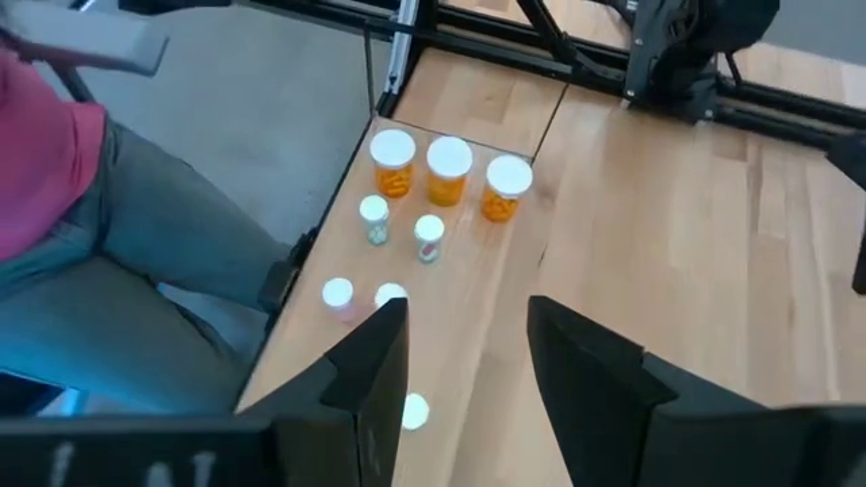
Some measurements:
Query: Should the hand be moved left or right to match up with the small bottle at (374, 204)?
Result: left
Query: How far must I push the gripper forward so the fingertips line up with the white cap at (509, 171)?
Result: 33.3 cm
Query: For alignment with the white cap at (509, 171), would you move the gripper left or right?
Result: right
Query: How far does the TCP still need to travel forward to reach the level of the small bottle at (374, 204)?
Result: 30.4 cm
